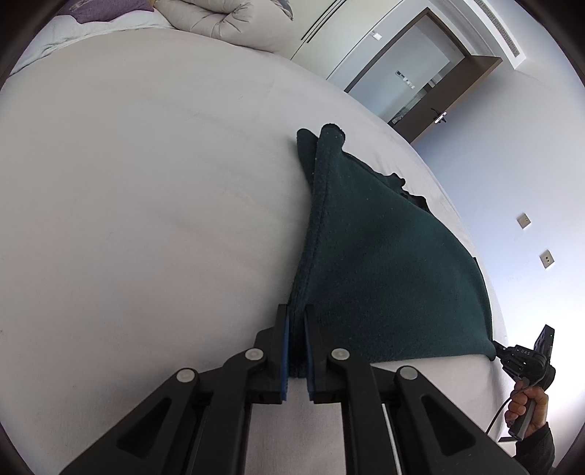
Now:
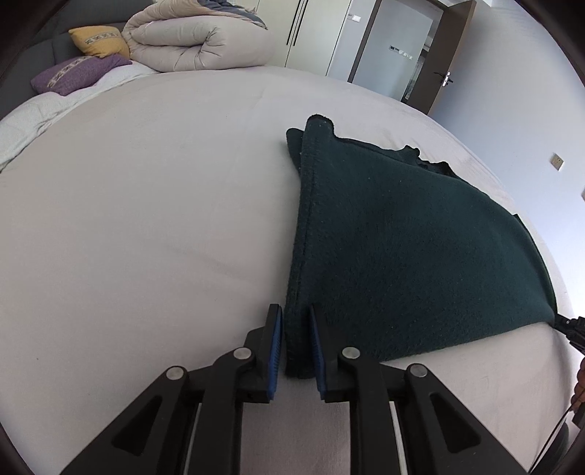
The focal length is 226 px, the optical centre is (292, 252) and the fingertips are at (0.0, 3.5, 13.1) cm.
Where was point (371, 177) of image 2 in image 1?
[369, 198]
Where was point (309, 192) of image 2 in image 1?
[322, 201]
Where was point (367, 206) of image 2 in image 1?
[363, 226]
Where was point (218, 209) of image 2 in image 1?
[230, 194]
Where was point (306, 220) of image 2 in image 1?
[318, 227]
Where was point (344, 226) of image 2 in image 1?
[344, 239]
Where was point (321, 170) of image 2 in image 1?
[332, 181]
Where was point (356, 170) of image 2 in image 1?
[356, 188]
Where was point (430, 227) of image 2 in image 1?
[406, 256]
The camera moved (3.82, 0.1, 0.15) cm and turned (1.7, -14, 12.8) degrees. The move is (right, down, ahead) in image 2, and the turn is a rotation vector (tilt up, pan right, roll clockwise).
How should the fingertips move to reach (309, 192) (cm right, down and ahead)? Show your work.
Same point in image 1: (322, 201)
Lens distortion: small
Without the rotation = (322, 201) rotated by (-1.7, 14, -12.8) degrees = (368, 193)
Shift in x = 368 - 309 = 59 px
Pixels from centre = 368 - 292 = 76 px
Depth = (focal length * move right - pixels from centre * move ahead) / shift = (226 * 3.82 - 76 * 0.15) / 59 = (863.32 - 11.4) / 59 = 851.92 / 59 = 14.4 cm
Right of the camera = (x - centre x) * depth / focal length = (309 - 292) * 14.4 / 226 = 1.1 cm
Down from the camera = (y - centre y) * depth / focal length = (192 - 252) * 14.4 / 226 = -3.8 cm
Offset = (right, down, depth) - fingertips = (1.1, -3.8, 14.4) - (0.0, 3.5, 13.1) = (1.1, -7.3, 1.3) cm
Between the fingers? no
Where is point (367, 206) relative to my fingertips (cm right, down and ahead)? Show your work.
Same point in image 1: (363, 226)
Lens distortion: small
Without the rotation = (363, 226) rotated by (-1.7, 14, -12.8) degrees = (421, 207)
Shift in x = 421 - 367 = 54 px
Pixels from centre = 421 - 292 = 129 px
Depth = (focal length * move right - pixels from centre * move ahead) / shift = (226 * 3.82 - 129 * 0.15) / 54 = (863.32 - 19.35) / 54 = 843.97 / 54 = 15.6 cm
Right of the camera ~ 5.4 cm
Down from the camera ~ -3.3 cm
Offset = (right, down, depth) - fingertips = (5.4, -3.3, 15.6) - (0.0, 3.5, 13.1) = (5.4, -6.8, 2.5) cm
Between the fingers? no
